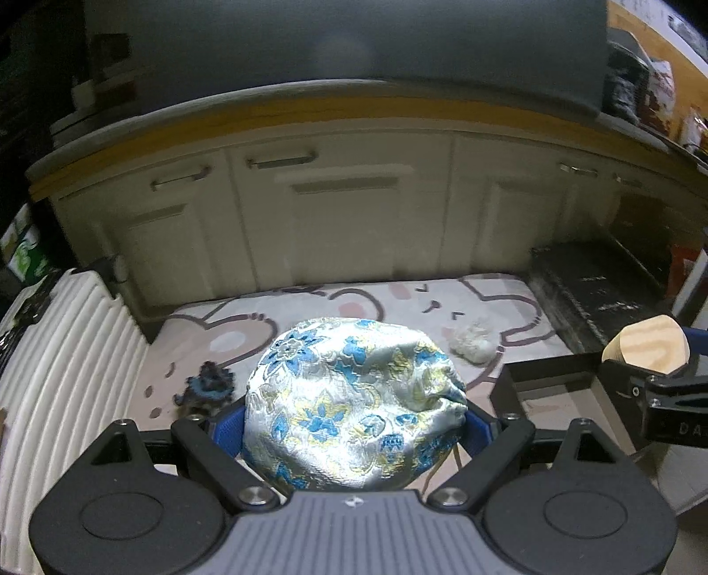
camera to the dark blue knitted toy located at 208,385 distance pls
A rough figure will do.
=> Maybe 41cm.
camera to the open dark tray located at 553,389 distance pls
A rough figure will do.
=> Maybe 43cm.
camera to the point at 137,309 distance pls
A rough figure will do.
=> Maybe 61cm.
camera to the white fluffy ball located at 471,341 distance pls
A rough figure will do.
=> Maybe 47cm.
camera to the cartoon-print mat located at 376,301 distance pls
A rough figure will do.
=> Maybe 59cm.
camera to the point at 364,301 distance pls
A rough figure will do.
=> Maybe 59cm.
